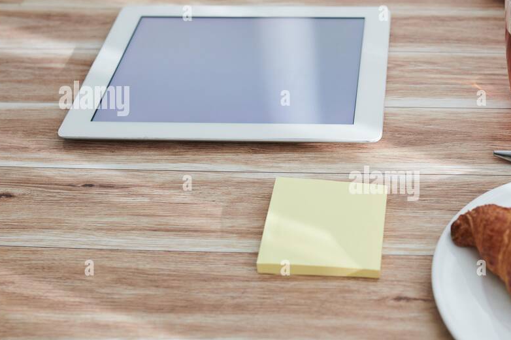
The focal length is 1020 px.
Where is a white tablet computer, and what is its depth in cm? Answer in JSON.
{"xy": [237, 74], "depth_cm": 78.9}
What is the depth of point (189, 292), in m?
0.65
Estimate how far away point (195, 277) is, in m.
0.66
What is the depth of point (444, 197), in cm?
70.6
